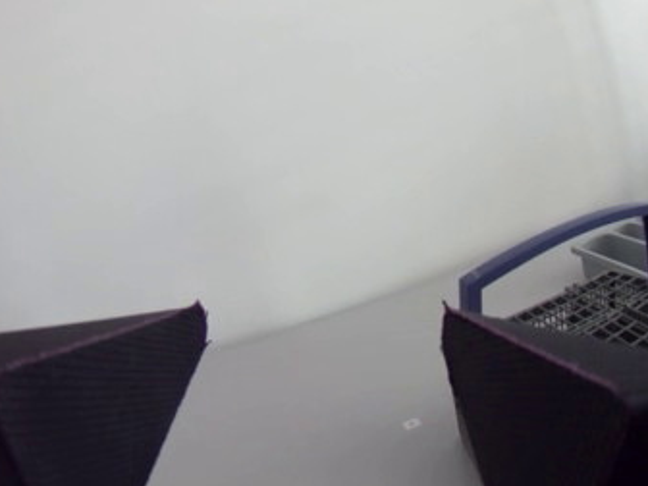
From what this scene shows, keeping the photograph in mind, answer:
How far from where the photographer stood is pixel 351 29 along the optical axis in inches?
29.13

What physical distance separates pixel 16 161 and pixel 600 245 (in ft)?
3.48

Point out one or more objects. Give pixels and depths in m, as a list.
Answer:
- basket (614, 307): 0.337 m

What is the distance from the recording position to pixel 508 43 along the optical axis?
80.4 centimetres

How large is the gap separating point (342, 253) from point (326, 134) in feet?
0.73

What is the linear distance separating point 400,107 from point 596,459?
806mm

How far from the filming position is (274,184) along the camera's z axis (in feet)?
2.53

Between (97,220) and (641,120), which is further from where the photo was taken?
(641,120)

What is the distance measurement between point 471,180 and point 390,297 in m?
0.29

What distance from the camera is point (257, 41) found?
0.71 m

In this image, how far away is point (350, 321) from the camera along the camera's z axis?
772 millimetres

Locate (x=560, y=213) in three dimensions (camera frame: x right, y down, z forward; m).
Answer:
(0.548, -0.061, 0.910)

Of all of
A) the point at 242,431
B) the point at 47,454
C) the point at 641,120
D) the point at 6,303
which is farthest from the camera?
the point at 641,120

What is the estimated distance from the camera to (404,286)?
85.9cm

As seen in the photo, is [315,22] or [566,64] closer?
[315,22]

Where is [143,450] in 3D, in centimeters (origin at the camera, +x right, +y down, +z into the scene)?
(-3.6, 4.2, 7.5)

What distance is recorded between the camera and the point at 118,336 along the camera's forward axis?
0.07 metres

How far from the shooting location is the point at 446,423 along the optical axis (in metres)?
0.44
